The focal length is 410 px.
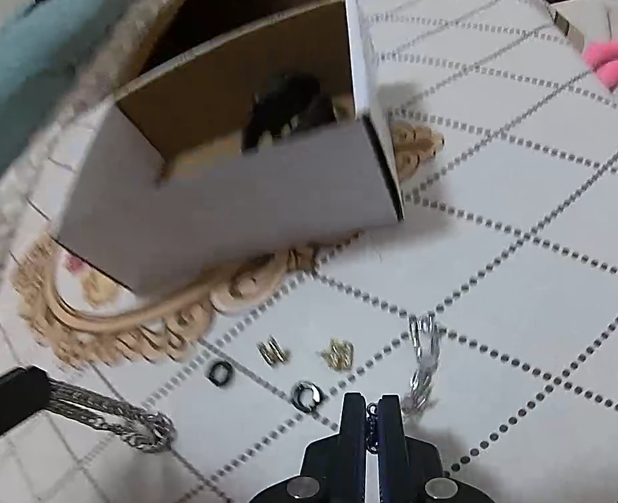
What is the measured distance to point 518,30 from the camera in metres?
0.24

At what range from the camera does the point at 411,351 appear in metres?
0.16

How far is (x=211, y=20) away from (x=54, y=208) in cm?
160.0

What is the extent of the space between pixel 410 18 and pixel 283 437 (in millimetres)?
314

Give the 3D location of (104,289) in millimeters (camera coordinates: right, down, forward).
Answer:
(-146, 22, 264)

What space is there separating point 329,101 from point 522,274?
0.469 feet

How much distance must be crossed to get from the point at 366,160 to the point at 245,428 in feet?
0.42

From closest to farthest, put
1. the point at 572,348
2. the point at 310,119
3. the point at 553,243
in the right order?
the point at 572,348
the point at 553,243
the point at 310,119

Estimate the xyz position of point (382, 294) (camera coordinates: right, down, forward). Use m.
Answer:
(0.033, 0.019, 0.181)

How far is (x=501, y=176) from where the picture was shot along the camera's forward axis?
0.615 feet

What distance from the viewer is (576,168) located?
0.566 feet

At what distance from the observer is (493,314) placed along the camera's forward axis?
0.514ft

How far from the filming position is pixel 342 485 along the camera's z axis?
7.0 centimetres

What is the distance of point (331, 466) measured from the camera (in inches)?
3.01

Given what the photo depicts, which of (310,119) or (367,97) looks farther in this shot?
(310,119)

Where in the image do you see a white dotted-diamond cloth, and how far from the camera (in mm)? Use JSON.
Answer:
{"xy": [540, 248], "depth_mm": 161}

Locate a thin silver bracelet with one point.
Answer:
[422,365]

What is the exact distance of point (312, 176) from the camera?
0.17 m

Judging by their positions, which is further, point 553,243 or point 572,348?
point 553,243
